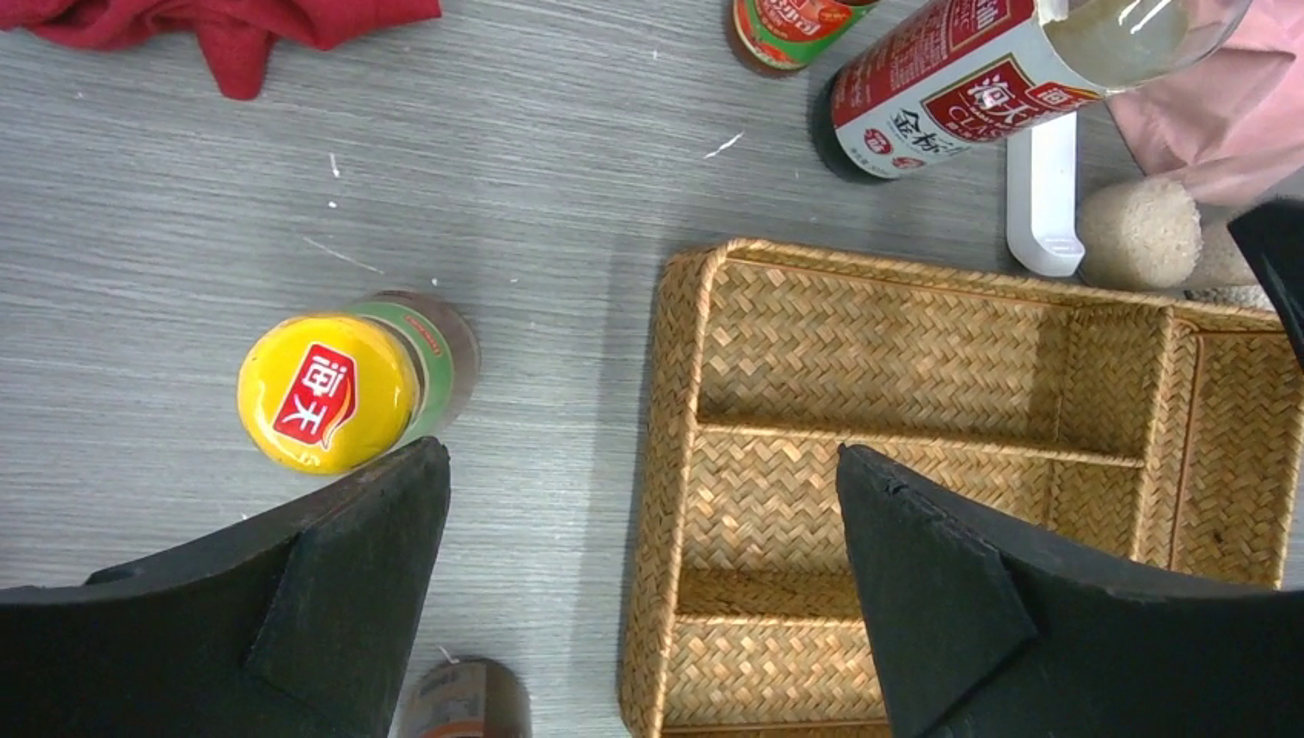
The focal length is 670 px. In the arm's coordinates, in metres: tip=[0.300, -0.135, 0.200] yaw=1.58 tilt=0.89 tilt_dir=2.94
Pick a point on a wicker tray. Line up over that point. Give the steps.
Wicker tray: at (1098, 408)
Where the gripper would land: (553, 404)
Gap right in the image ≈ 0.298 m
Gap up in the image ≈ -0.005 m
Image right, in the arm's axes = (cos(yaw), sin(yaw)) = (cos(1.58), sin(1.58)) = (-0.009, 1.000)
Image up, in the arm's axes = (-sin(yaw), cos(yaw)) = (-1.000, -0.009)
Move = gap right * image right + gap up * image up = 0.298 * (-0.009, 1.000) + (-0.005) * (-1.000, -0.009) = (0.002, 0.298) m
Target = tip + move = (0.300, -0.135) + (0.002, 0.298) = (0.302, 0.163) m
Distance to move = sqrt(0.002^2 + 0.298^2) = 0.298 m
Lined up to begin with (within 0.02 m)? 0.298 >= 0.02, so no
